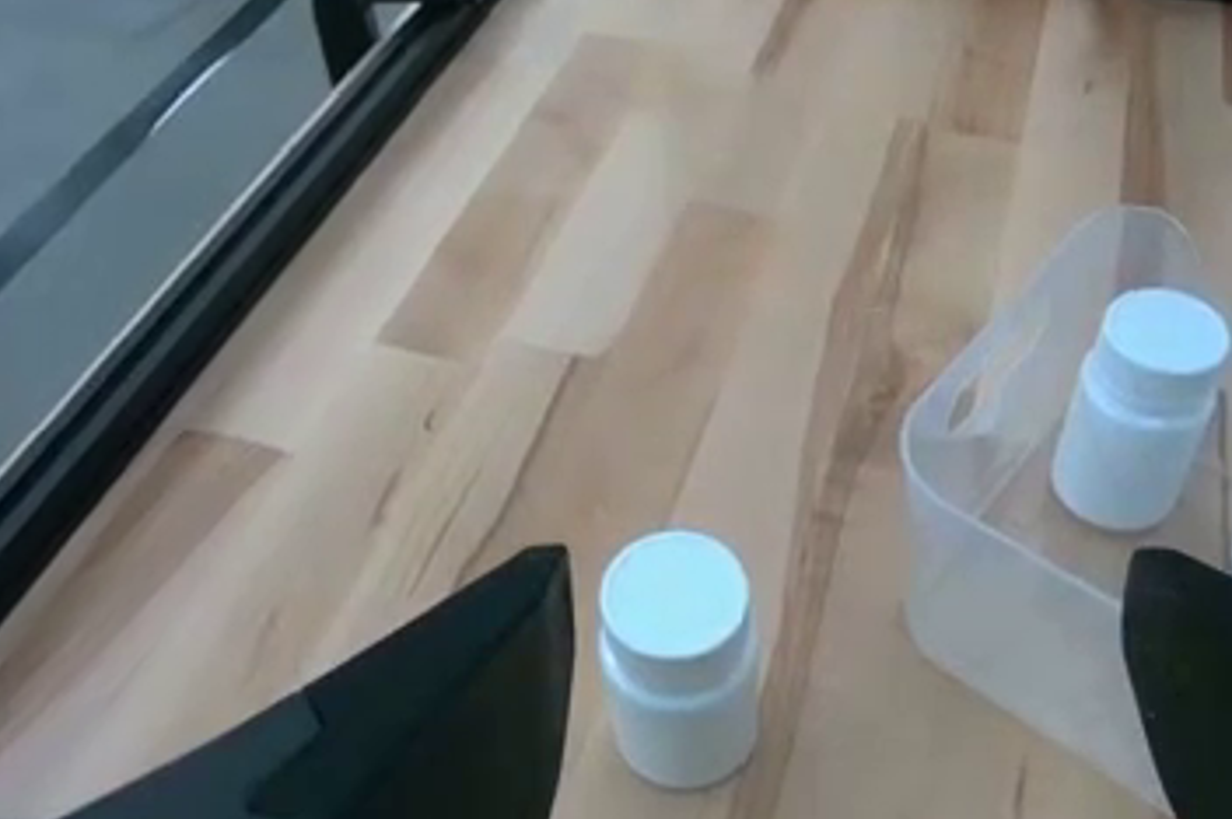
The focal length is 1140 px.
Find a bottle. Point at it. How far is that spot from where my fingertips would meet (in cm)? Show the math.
Where the fingertips would meet: at (856, 601), depth ≈ 11.0 cm
Bottle: at (1142, 404), depth ≈ 33.4 cm
Ahead = object depth - fingertip depth = 33.4 - 11.0 = 22.4 cm
Right of the fingertips ≈ 10.5 cm
Down from the fingertips ≈ -1.9 cm
Total distance = sqrt(ahead^2 + right^2 + down^2) = sqrt(22.4^2 + 10.5^2 + (-1.9)^2) = 24.8 cm
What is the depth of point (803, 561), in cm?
37.3
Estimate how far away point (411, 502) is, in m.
0.388
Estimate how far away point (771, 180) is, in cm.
51.0
